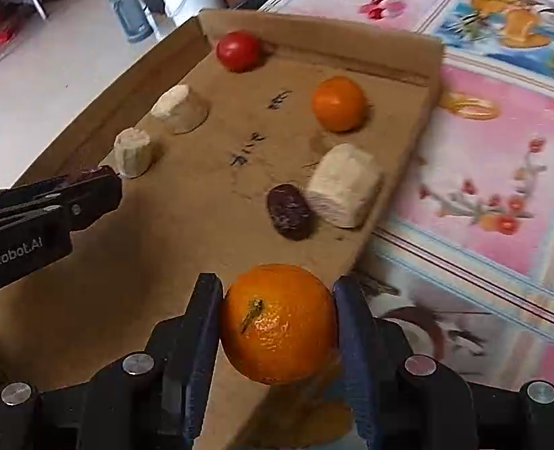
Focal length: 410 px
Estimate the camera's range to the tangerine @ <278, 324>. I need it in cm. Estimated at 10.7 cm.
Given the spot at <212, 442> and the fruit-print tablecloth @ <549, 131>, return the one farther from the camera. The fruit-print tablecloth @ <549, 131> sits farther back.
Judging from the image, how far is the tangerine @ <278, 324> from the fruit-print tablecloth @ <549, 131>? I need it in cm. Roughly 20.3 cm.
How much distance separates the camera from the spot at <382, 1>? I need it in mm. It's 318 mm away.
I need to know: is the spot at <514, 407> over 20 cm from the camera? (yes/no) no
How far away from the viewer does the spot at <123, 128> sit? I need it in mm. That's 284 mm.
